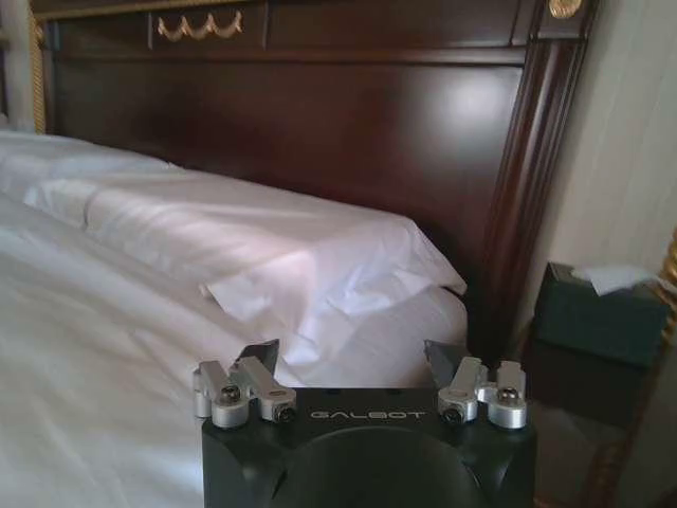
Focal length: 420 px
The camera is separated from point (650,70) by 784 millimetres.
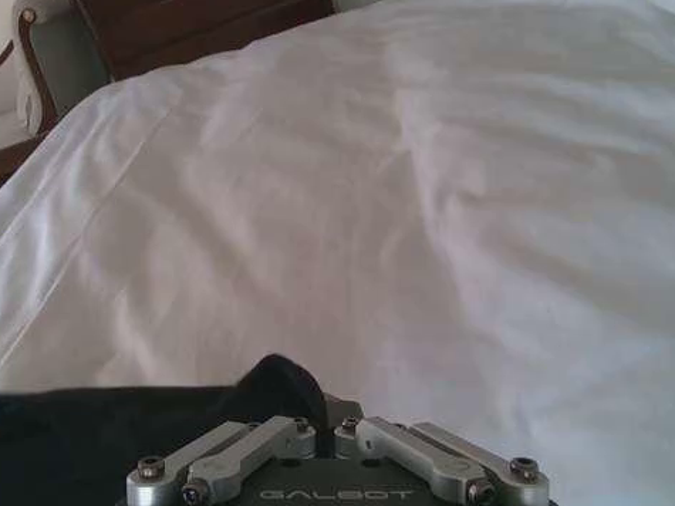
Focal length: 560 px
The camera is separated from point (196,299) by 463 millimetres.
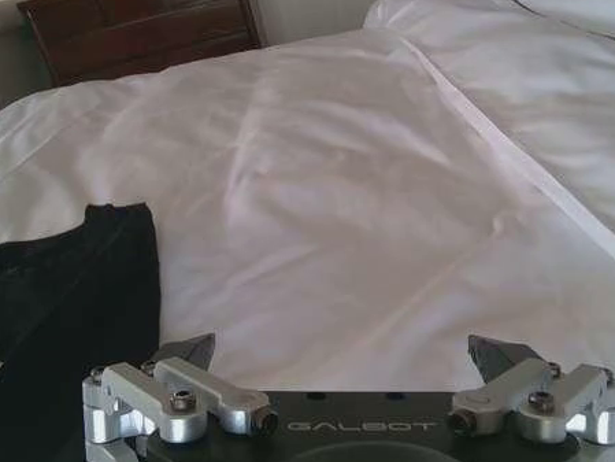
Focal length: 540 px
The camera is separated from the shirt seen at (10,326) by 484 millimetres.
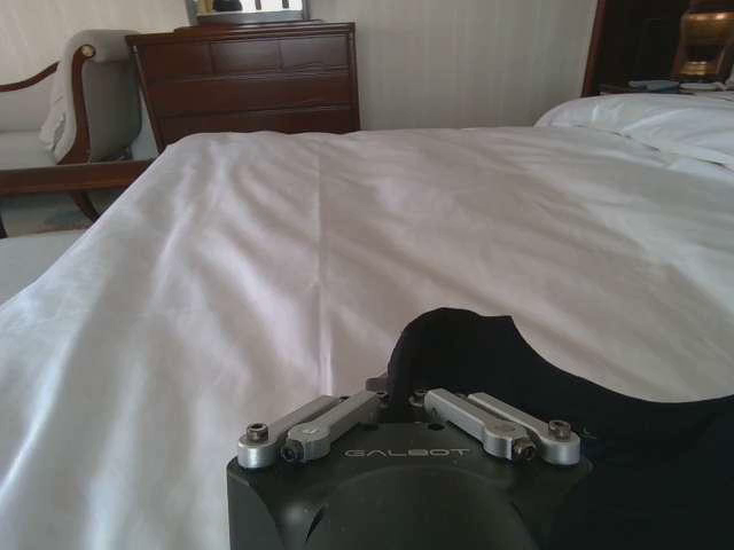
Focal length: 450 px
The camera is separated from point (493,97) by 2995 millimetres.
